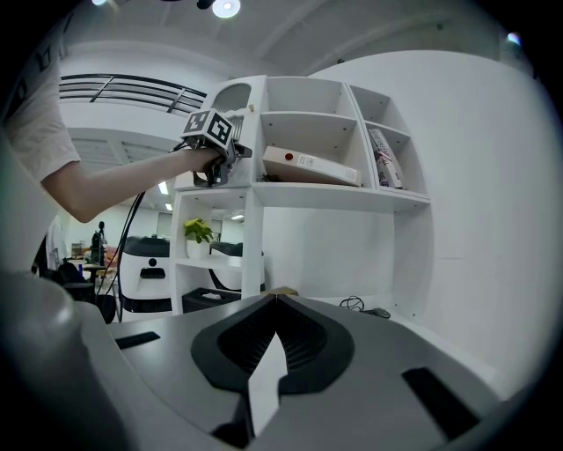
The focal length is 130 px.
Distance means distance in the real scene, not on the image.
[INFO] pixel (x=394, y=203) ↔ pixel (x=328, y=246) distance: 0.508 metres
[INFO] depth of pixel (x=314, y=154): 0.632 metres
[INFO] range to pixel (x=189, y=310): 0.389 metres
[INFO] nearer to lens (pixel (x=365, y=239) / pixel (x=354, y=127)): pixel (x=354, y=127)
